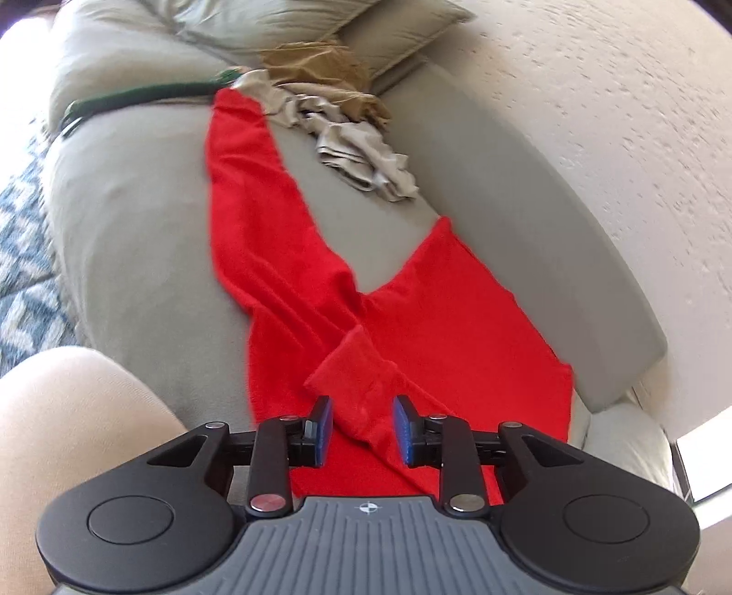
Q: Figure out whether the spot at x=505, y=71 or the dark green strap is nearer the camera.
A: dark green strap
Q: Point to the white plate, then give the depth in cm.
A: no white plate in this image
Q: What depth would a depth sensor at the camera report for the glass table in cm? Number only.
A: not in the image
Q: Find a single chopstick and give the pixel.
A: not found
Q: How far away does the crumpled beige cloth @ x=362, y=151 sit from the point where this was shot in cm? Number only.
A: 47.8
Q: Work out how far the spot at x=578, y=201 is from the camera's viewpoint. (Unit: cm) Number only.
A: 56.8
